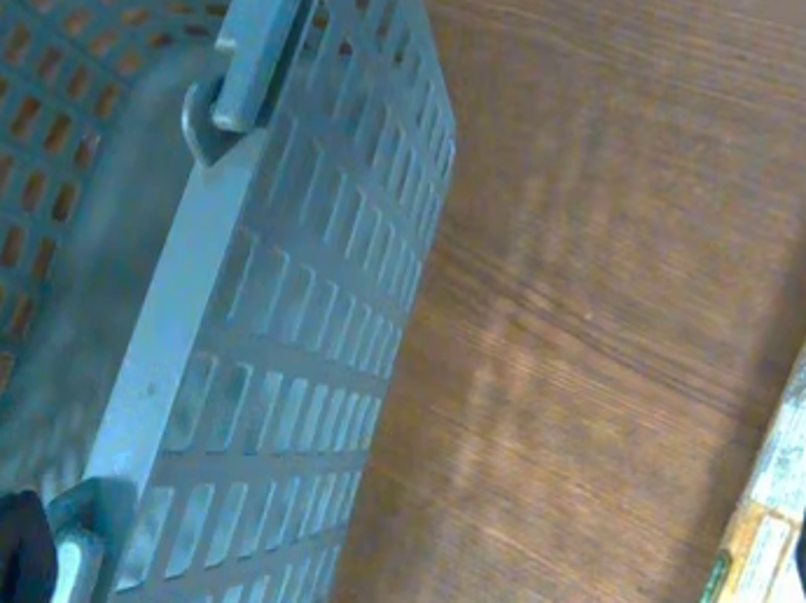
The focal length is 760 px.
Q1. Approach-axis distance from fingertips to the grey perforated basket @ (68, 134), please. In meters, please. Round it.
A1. 0.37 m

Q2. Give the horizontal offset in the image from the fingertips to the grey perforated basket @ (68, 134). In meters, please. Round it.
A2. 0.22 m to the left

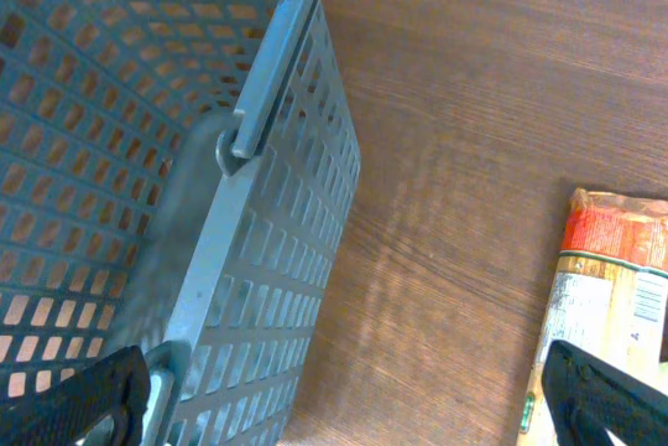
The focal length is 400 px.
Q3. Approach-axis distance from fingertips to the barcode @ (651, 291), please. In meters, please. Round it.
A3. 0.20 m

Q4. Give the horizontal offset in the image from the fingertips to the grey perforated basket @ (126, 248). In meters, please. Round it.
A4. 0.25 m to the left

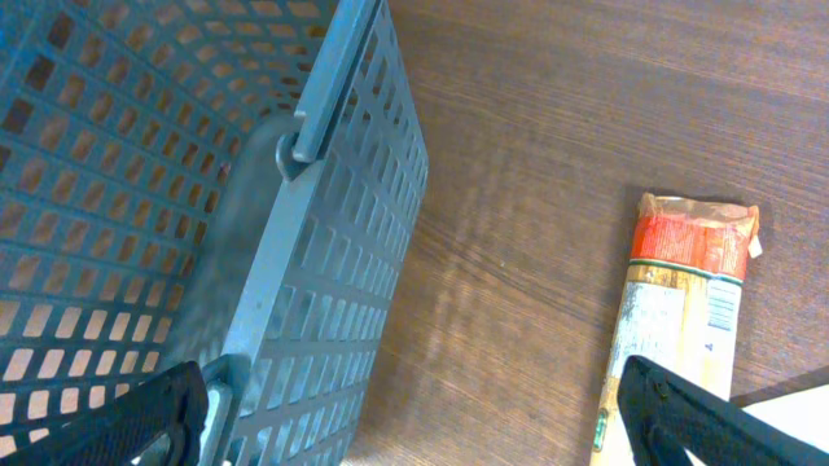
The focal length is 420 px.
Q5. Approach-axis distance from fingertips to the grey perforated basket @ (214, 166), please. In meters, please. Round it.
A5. 0.38 m

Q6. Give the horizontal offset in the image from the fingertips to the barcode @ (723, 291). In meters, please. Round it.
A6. 0.24 m to the right

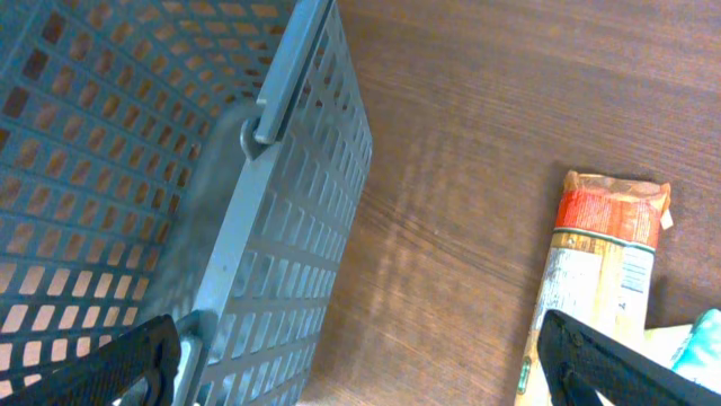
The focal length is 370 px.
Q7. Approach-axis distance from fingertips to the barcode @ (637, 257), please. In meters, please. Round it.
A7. 0.20 m

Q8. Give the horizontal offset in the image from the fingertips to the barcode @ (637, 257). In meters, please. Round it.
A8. 0.25 m to the right

